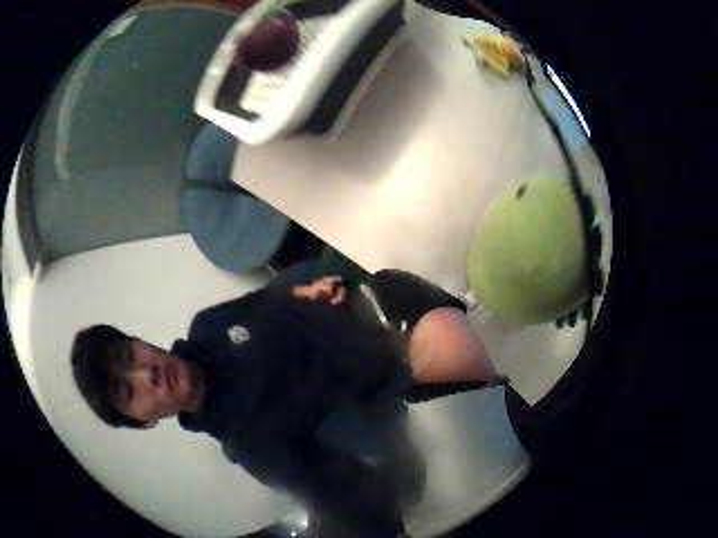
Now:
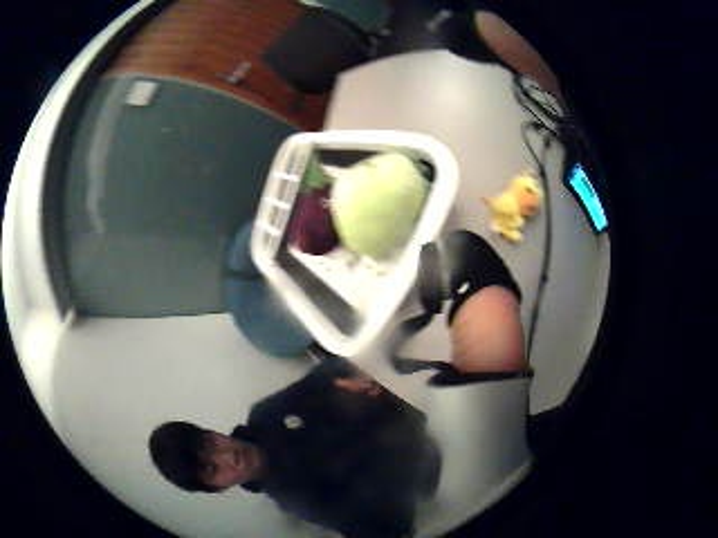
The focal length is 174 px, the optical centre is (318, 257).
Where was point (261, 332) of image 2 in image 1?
[222, 249]
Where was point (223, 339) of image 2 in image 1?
[185, 262]
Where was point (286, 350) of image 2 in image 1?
[246, 266]
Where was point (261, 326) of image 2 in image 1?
[222, 241]
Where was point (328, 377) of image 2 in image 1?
[285, 288]
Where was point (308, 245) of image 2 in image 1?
[251, 57]
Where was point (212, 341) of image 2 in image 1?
[172, 264]
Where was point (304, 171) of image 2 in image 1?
[262, 16]
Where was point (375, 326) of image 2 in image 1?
[316, 62]
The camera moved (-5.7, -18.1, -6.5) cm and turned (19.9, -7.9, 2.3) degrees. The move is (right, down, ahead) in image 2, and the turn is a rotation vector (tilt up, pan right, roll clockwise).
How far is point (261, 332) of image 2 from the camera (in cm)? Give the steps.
In image 1: (222, 249)
Lens distortion: too large to triangulate
Depth ≈ 102.7 cm
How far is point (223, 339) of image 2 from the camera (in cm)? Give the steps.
In image 1: (185, 262)
Lens distortion: too large to triangulate
Depth ≈ 104.6 cm
